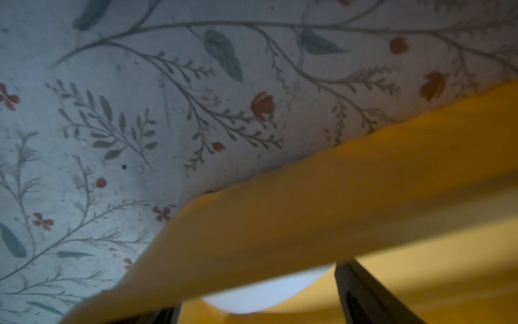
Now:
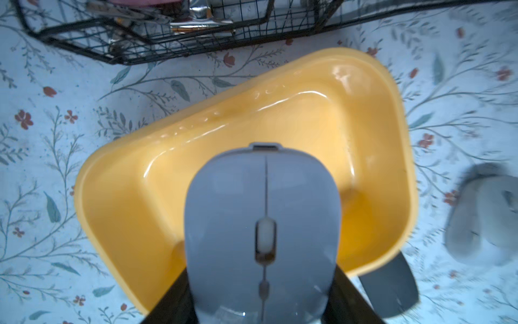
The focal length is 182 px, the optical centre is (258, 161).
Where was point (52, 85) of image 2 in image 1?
out of view
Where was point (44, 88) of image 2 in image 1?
out of view
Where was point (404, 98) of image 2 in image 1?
out of view
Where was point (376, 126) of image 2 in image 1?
out of view
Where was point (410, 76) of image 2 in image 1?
out of view
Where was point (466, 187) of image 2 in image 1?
out of view
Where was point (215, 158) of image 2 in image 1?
moved
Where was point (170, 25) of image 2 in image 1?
out of view
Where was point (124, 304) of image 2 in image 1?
out of view
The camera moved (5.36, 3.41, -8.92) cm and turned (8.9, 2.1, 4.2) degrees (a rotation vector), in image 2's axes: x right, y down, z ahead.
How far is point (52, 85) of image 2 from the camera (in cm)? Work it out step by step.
Same point in image 1: out of view, so can't triangulate
Depth ≈ 17.0 cm
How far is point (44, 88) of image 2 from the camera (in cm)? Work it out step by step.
Same point in image 1: out of view, so can't triangulate
Depth ≈ 17.0 cm
